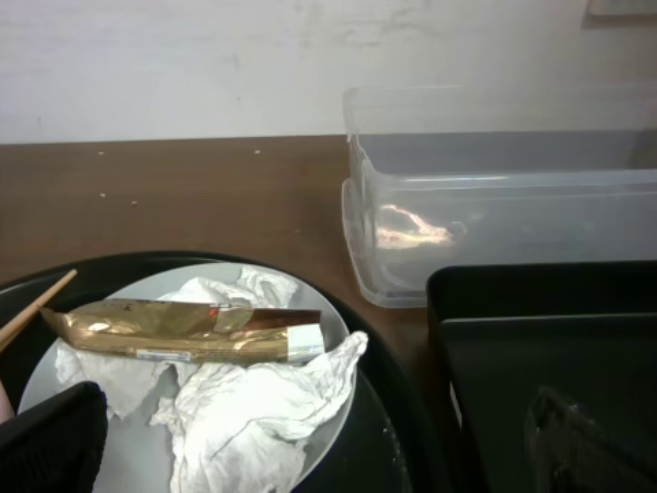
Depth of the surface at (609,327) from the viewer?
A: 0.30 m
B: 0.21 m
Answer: A: 0.30 m
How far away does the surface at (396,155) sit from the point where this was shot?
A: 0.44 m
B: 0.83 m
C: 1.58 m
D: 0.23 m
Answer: A: 0.44 m
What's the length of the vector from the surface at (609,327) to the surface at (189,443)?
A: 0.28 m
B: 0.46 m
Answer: A: 0.28 m
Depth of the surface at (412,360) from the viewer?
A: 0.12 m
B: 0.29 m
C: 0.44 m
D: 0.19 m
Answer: B: 0.29 m
